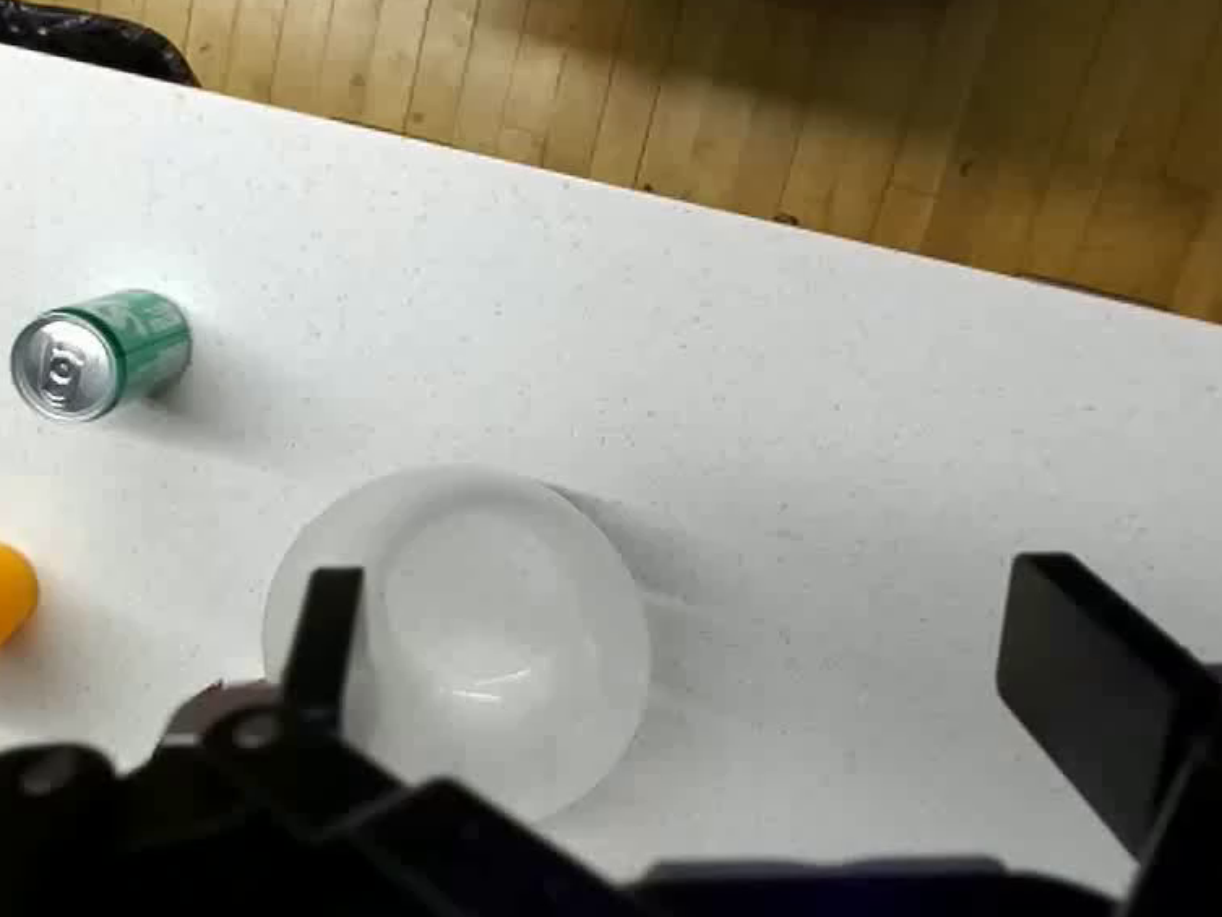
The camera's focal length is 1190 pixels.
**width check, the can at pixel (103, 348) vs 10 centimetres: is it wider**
no

